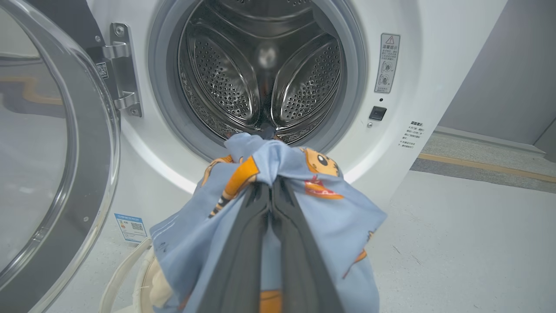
### Depth ordering question: the point at column 78, row 282 in front of the point at column 63, row 209 relative to the camera? (yes/no)
No

### The point at column 418, row 167 is how far from the camera? No need to be exact. Answer in a sentence.
Its depth is about 45 inches.

### Please determine whether the point at column 385, row 189 is closer to the camera than the point at column 456, row 25. (yes/no)
No

### Kindly provide the distance between the point at column 63, row 209 and the point at column 418, row 167. No need to be exact. Answer in a sentence.
My estimate is 54 inches.

